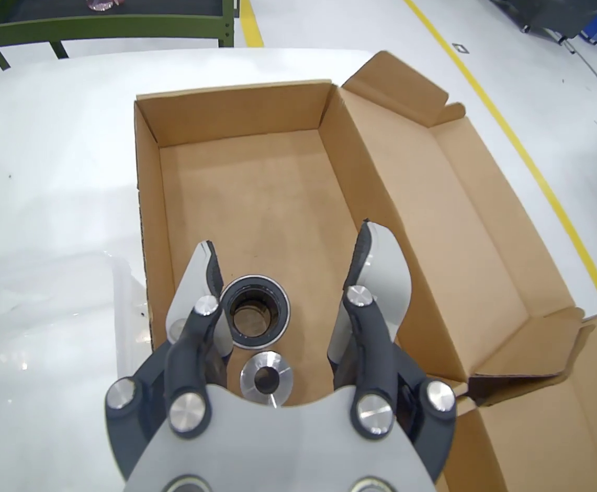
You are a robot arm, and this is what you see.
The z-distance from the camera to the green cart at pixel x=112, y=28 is 57.2cm.
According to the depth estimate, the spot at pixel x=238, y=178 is 28.3cm from the camera.
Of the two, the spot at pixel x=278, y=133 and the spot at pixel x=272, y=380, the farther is the spot at pixel x=278, y=133.
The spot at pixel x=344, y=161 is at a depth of 28.2cm.
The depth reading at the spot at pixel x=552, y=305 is 29.1cm.
